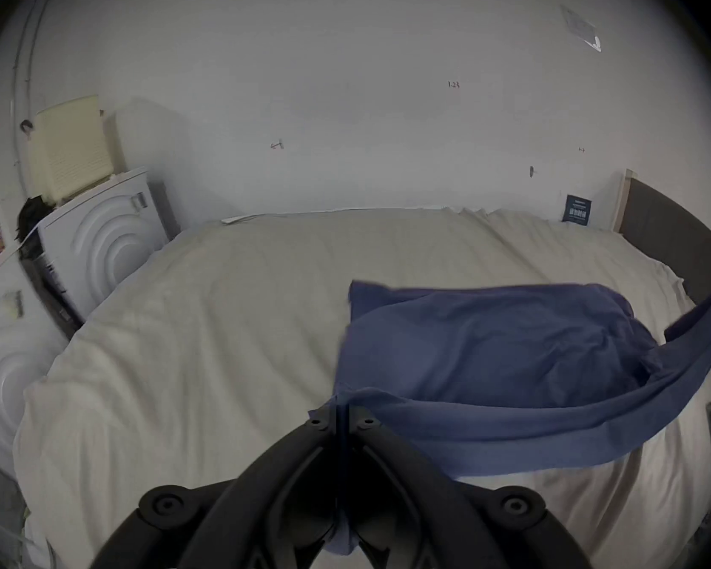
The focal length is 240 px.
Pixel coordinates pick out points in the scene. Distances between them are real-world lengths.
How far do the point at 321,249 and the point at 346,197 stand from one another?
1.392ft

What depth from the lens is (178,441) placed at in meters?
0.193

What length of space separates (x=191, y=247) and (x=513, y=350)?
0.851m

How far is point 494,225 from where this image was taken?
638 mm

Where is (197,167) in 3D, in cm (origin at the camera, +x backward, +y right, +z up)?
(-83.3, -67.3, 52.8)

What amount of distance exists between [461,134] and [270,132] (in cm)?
68.9

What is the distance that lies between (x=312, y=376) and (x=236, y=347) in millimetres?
130

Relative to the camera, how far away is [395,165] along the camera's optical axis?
80.6 centimetres

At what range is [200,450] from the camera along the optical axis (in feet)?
0.620

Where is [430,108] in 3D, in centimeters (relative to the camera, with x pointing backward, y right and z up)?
(-67.5, 26.8, 60.8)

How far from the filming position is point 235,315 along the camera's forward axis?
0.376 metres

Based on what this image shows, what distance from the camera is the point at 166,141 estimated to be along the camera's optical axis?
2.455 ft

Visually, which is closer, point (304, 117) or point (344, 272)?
point (344, 272)

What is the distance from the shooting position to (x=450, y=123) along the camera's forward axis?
2.279 ft

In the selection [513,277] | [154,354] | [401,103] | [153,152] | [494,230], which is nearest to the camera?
[154,354]

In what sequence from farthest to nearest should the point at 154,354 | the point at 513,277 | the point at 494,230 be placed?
the point at 494,230 > the point at 513,277 > the point at 154,354

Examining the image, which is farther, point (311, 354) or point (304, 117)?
point (304, 117)

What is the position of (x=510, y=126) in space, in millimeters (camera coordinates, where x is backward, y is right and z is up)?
(-656, 578, 589)

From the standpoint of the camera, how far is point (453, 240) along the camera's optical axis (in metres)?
0.566

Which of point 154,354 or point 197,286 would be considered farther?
point 197,286

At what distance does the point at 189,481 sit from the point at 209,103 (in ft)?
3.753

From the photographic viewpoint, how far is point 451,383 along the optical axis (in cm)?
22.5

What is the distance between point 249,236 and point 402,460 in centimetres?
70.7
